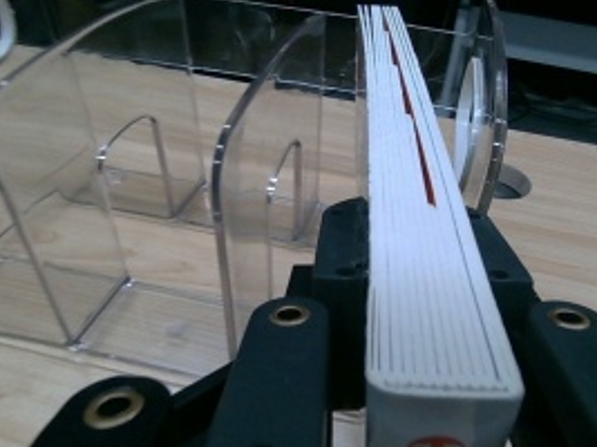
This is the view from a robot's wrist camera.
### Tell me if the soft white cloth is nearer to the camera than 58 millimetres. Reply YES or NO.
I don't see a soft white cloth.

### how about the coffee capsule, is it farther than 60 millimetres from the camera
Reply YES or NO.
This photo doesn't show any coffee capsule.

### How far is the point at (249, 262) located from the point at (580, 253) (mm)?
216 millimetres or so.

